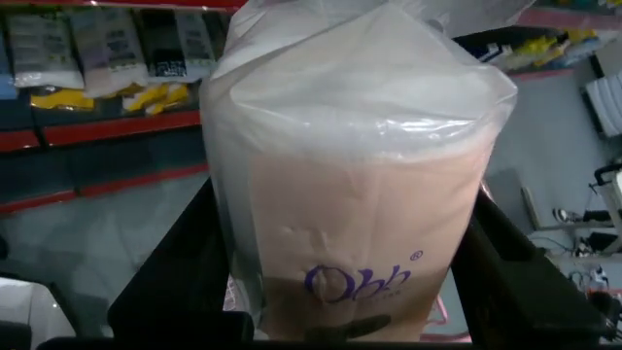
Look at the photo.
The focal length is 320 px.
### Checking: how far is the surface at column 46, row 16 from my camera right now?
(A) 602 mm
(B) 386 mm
A

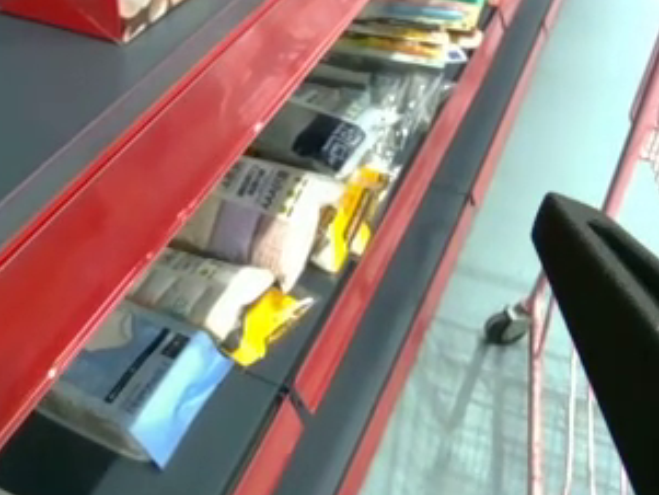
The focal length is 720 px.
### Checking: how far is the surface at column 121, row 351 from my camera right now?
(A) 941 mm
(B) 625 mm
B

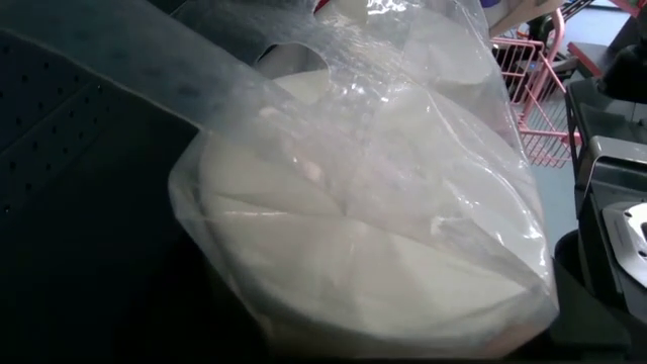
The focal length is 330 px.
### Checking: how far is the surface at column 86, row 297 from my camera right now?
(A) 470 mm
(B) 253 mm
B

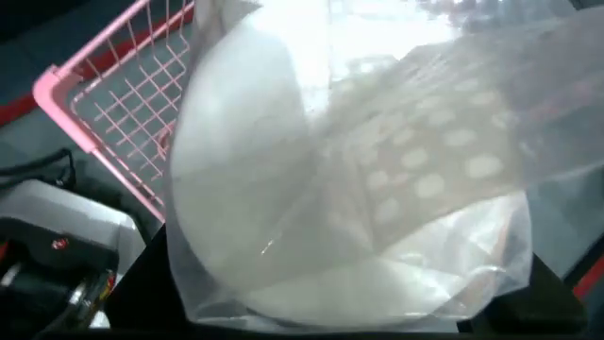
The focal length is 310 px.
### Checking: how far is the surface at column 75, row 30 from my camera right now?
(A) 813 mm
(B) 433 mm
A

